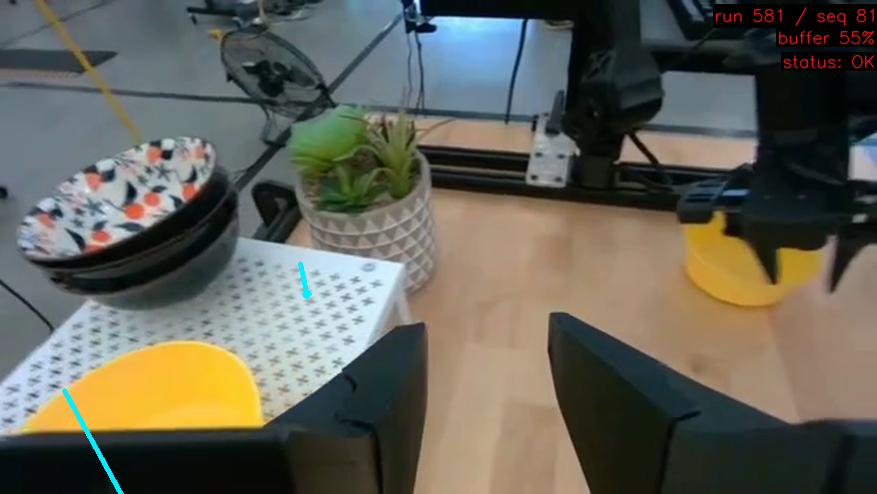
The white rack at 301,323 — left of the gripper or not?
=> yes
